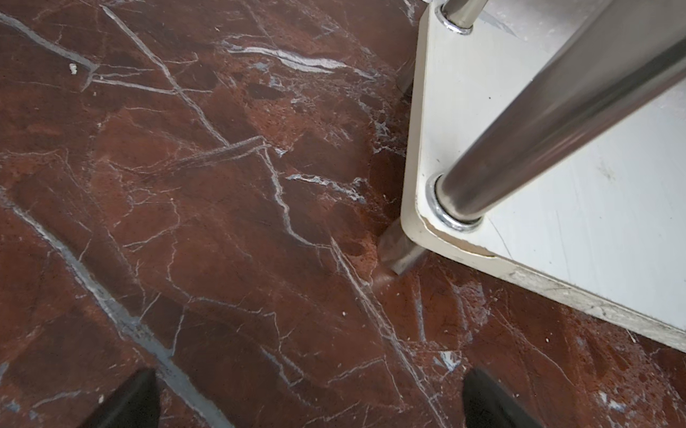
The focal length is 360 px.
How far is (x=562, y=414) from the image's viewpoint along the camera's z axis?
0.227m

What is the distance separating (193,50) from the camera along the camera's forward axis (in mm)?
246

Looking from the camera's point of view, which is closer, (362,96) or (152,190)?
(152,190)

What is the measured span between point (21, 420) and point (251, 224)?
12.2cm

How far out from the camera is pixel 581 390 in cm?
23.9

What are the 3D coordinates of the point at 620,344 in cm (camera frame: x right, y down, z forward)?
(19.0, 8.3, 27.0)

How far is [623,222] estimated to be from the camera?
22.2cm

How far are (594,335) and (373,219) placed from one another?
16.9 cm

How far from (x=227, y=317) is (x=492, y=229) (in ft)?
0.446

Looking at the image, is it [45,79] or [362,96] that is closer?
[45,79]

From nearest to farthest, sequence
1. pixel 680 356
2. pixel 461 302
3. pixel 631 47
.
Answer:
pixel 631 47
pixel 461 302
pixel 680 356

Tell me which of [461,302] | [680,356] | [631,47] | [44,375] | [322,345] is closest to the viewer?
[631,47]

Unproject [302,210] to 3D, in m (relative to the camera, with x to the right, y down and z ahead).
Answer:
(-0.026, -0.003, 0.222)

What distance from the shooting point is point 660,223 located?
0.771ft

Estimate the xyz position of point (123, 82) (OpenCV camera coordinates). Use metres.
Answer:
(-0.141, -0.079, 0.213)

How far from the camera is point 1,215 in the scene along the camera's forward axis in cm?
15.8

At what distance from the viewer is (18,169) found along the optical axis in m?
0.169

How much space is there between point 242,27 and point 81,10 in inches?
4.42

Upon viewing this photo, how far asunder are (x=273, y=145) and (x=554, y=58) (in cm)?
16.4

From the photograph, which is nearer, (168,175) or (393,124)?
(168,175)

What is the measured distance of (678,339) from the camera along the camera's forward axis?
20.1 centimetres

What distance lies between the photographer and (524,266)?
17.7 cm

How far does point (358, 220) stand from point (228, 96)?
121mm
